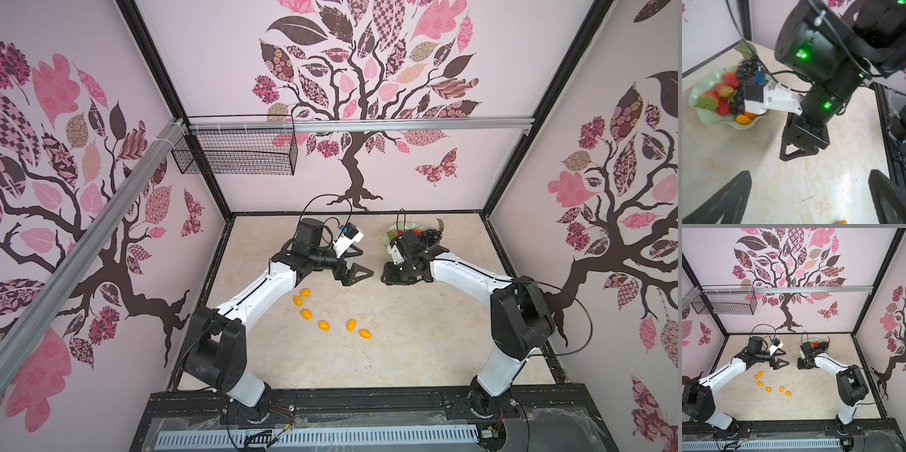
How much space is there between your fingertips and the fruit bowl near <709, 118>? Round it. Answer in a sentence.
The gap from the gripper tips to the fruit bowl near <709, 118> is around 31cm.
